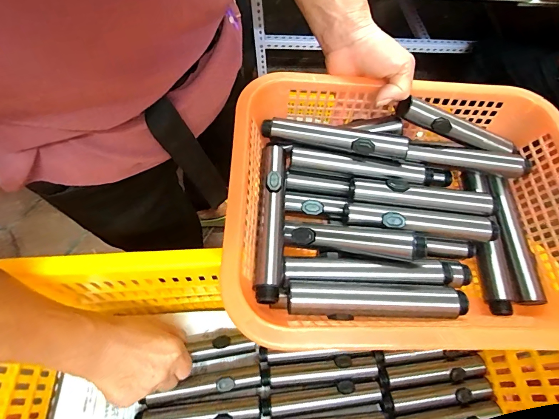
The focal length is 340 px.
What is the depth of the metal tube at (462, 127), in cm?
36.5
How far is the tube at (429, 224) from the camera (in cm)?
33.3
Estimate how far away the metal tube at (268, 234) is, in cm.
31.3
